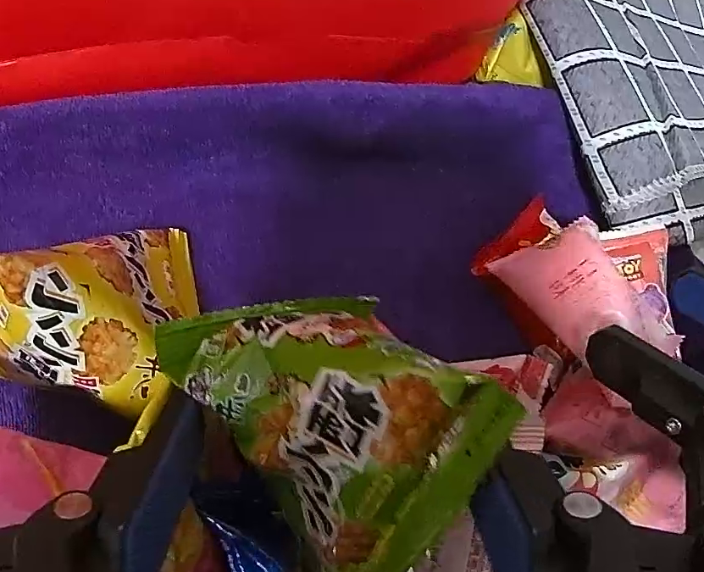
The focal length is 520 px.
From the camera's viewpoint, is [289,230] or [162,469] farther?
[289,230]

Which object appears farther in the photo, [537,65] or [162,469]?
[537,65]

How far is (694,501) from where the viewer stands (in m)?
0.092

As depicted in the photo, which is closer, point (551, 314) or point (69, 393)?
point (69, 393)

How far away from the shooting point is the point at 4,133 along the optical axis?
14.3 centimetres

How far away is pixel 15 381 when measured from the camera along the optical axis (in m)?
0.140

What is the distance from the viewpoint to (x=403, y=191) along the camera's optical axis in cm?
21.0

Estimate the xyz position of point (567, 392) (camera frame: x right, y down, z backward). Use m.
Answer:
(0.069, 0.034, -0.154)

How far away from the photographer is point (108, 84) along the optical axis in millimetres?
160

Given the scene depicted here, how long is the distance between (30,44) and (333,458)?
0.512 ft

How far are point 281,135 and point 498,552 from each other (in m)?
0.156

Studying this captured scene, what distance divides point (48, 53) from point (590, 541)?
195 millimetres

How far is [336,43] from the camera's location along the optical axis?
17.9cm

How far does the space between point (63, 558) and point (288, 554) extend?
6.8 cm

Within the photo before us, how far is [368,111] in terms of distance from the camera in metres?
0.192

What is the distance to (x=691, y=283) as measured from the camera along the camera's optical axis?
0.166 m

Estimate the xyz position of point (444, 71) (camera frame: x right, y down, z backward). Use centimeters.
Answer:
(4.2, -9.4, -21.5)
